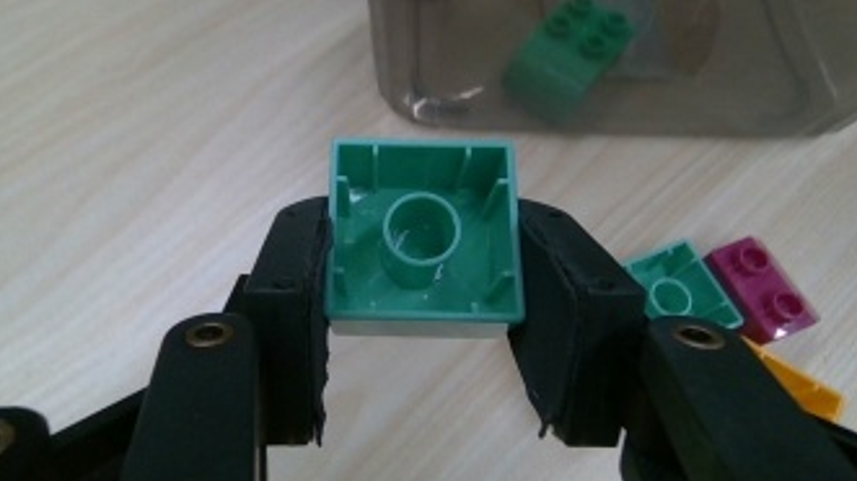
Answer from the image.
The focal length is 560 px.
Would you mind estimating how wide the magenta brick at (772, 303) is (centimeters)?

1.8

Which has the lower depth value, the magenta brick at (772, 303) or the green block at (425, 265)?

green block

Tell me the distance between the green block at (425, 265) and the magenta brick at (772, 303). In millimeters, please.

135

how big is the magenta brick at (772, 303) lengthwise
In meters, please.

0.030

